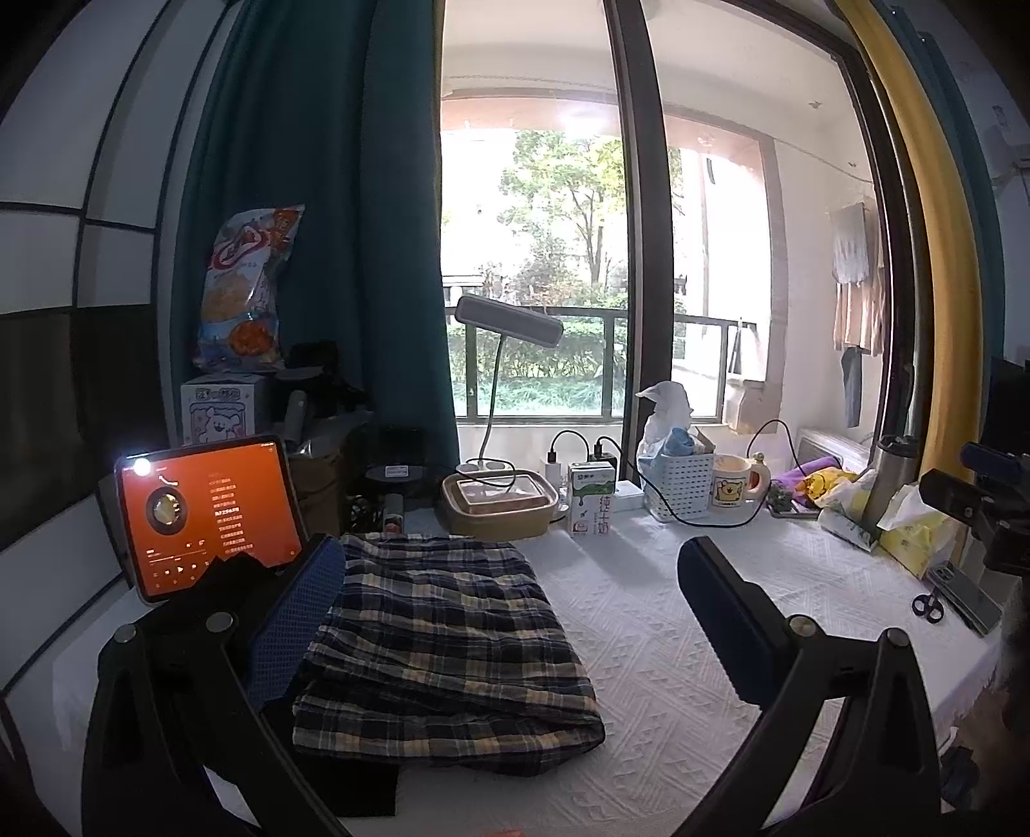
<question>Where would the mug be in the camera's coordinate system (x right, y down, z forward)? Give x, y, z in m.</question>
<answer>0.379, 0.086, 0.594</answer>
